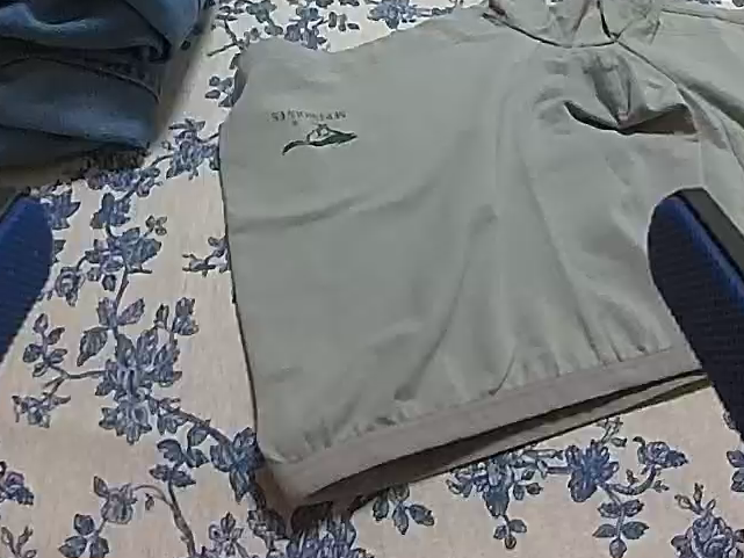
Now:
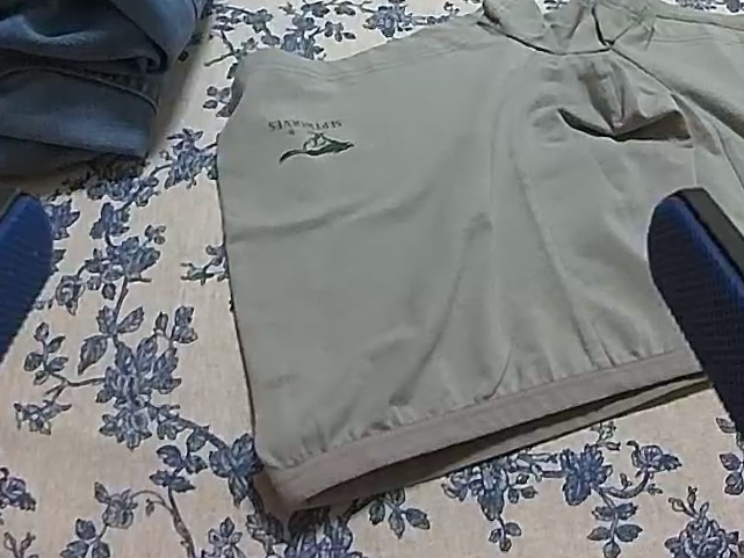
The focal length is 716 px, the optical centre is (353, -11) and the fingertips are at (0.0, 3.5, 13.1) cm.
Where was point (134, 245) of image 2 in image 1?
[134, 236]
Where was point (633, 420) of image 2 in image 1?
[640, 416]
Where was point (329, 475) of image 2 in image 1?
[332, 470]
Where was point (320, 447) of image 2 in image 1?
[324, 442]
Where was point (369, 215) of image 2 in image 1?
[372, 207]
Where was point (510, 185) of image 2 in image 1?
[515, 178]
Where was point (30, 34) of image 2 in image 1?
[32, 22]
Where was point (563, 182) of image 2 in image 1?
[569, 175]
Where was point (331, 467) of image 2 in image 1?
[335, 462]
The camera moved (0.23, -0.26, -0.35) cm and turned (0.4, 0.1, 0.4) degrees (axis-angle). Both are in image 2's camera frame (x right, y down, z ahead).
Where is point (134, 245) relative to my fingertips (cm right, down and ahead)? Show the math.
In image 1: (134, 236)
Lens distortion: too large to triangulate
Depth: about 30.0 cm
Right of the camera: about -10.0 cm
Down from the camera: about 11.6 cm
From the fingertips = (right, down, depth) - fingertips = (-10.0, 11.6, 30.0) - (0.0, 3.5, 13.1) = (-10.0, 8.1, 16.9) cm
If I closed now, would that point be between the fingertips? no
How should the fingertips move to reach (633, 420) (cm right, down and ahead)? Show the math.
In image 1: (640, 416)
Lens distortion: too large to triangulate
Depth: about 21.4 cm
Right of the camera: about 10.3 cm
Down from the camera: about 15.9 cm
From the fingertips = (right, down, depth) - fingertips = (10.3, 15.9, 21.4) - (0.0, 3.5, 13.1) = (10.3, 12.4, 8.3) cm
If I closed now, would that point be between the fingertips? no
